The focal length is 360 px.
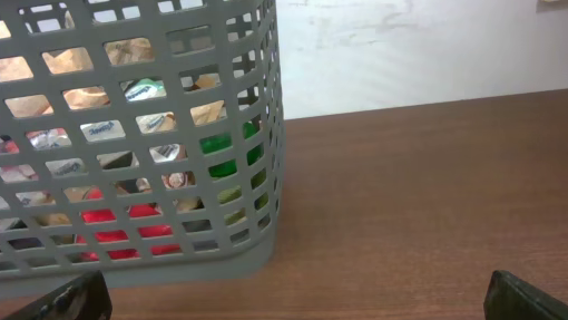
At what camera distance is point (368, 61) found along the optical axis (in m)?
0.570

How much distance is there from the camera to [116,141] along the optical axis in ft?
0.756

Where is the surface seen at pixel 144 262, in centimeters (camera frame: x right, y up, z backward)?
(-11.9, -8.8, -31.5)

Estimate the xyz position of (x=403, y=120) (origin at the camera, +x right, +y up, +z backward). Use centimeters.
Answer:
(18.7, 6.1, -55.6)

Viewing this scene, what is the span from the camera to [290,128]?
0.592 m

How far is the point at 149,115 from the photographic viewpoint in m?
0.238

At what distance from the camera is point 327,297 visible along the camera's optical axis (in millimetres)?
296

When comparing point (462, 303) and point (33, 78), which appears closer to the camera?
point (33, 78)

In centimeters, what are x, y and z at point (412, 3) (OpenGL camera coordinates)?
(19.0, 23.0, -52.1)

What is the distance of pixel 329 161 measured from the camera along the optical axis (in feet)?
1.596

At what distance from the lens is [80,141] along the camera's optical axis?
9.19 inches

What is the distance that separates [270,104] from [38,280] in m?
0.267

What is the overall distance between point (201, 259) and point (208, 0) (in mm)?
207

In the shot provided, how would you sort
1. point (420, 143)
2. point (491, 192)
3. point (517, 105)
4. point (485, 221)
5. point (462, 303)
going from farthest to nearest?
point (517, 105), point (420, 143), point (491, 192), point (485, 221), point (462, 303)

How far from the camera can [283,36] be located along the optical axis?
1.836 feet

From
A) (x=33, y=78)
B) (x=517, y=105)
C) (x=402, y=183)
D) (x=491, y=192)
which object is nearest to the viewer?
(x=33, y=78)

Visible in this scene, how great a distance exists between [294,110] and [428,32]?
244 millimetres

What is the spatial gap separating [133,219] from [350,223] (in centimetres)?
20.4

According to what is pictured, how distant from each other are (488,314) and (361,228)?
28.1cm

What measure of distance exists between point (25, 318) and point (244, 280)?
0.272 meters

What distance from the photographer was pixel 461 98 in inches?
23.16

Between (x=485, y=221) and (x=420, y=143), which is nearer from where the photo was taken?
(x=485, y=221)

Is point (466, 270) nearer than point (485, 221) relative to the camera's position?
Yes
